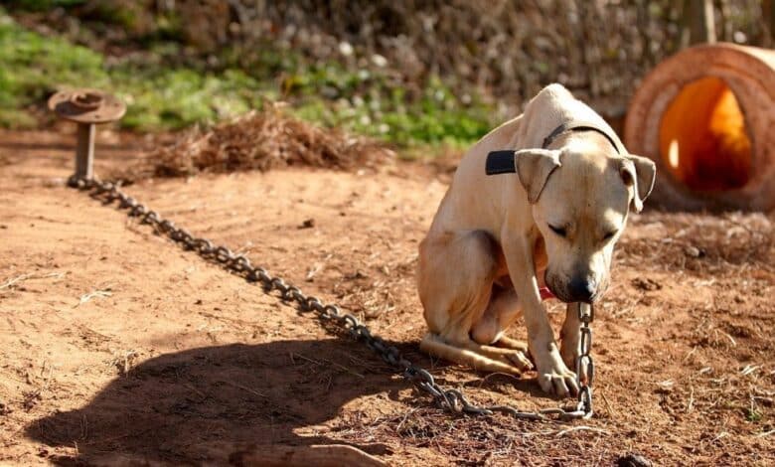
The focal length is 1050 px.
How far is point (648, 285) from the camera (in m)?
7.03
